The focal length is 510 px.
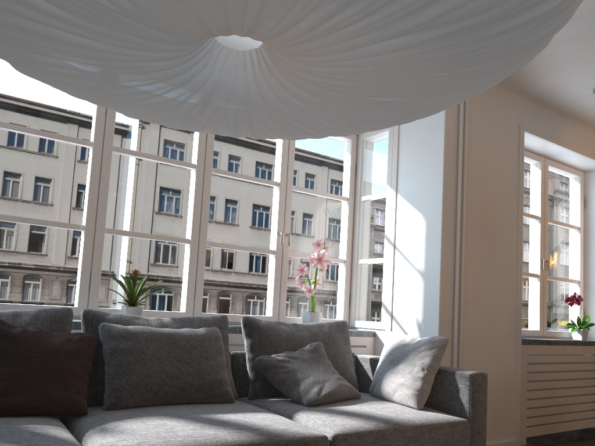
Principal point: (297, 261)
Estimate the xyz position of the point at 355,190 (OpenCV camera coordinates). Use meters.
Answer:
(0.50, -0.61, 4.39)

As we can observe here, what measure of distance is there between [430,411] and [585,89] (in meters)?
2.93

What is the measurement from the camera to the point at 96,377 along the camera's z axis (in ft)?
8.14

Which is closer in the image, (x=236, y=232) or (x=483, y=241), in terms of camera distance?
(x=483, y=241)

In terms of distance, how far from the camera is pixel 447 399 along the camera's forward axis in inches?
114

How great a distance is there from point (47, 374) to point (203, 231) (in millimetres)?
1598

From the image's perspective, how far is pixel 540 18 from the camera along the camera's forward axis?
0.99m

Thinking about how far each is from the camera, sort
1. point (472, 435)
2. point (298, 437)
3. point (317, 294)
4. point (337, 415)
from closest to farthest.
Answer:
1. point (298, 437)
2. point (337, 415)
3. point (472, 435)
4. point (317, 294)

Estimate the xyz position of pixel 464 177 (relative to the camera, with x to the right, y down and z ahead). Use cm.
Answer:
(120, -60, 369)

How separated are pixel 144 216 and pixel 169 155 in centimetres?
684

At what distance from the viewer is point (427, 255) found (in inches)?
144

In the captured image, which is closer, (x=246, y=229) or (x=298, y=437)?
(x=298, y=437)

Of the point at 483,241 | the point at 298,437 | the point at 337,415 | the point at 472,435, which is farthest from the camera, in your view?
the point at 483,241

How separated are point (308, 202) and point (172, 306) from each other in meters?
17.6

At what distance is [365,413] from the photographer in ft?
8.57

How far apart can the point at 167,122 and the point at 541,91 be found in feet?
11.8

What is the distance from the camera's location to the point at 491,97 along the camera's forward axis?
13.0ft

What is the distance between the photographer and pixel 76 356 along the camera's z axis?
2346 mm

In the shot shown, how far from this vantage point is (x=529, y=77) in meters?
3.89

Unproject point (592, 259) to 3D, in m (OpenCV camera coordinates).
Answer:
(2.88, -0.02, 5.01)

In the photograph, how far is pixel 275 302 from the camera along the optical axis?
3890mm

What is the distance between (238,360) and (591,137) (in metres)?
3.95

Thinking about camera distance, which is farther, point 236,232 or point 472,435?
point 236,232
